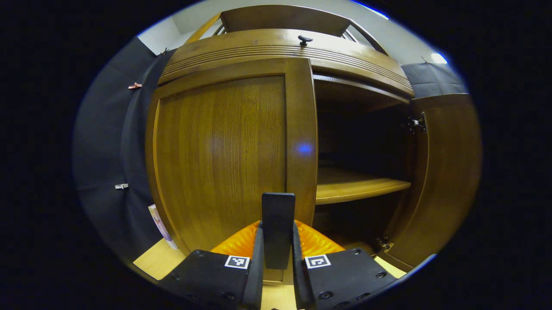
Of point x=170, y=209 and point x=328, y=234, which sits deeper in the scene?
Point x=328, y=234.
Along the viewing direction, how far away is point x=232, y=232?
175 millimeters.
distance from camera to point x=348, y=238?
366 millimeters.
